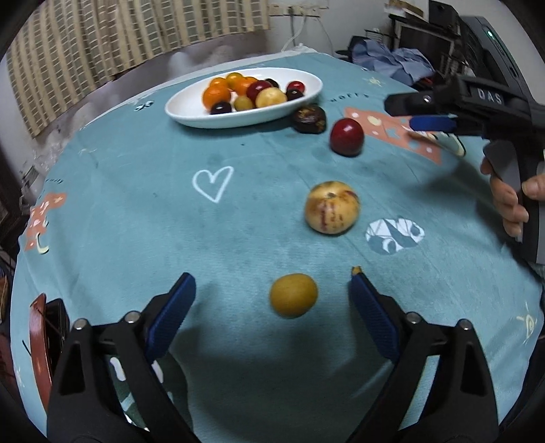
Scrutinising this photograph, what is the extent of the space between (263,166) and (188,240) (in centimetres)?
9.9

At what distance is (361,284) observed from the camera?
97mm

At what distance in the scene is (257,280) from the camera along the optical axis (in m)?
0.130

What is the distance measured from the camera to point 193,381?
0.090 metres

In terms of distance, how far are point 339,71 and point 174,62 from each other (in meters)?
0.902

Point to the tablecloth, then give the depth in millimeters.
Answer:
(136,218), 173 millimeters

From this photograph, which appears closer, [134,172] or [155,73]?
[134,172]

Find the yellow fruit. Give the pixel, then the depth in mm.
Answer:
(294, 295), 105 mm

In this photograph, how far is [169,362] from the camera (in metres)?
0.097

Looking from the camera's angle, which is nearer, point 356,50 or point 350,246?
point 350,246

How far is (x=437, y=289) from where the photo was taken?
0.105 m

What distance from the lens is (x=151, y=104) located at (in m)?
0.380

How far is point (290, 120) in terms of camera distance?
0.241 metres

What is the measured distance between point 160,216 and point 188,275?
95mm

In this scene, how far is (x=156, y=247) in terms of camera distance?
0.152 meters

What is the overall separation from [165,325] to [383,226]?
15.2cm

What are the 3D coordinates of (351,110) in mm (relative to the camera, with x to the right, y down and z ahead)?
(112, -150, 256)

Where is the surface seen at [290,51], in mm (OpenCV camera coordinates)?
(66, -595, 584)

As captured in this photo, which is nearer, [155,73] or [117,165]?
[117,165]
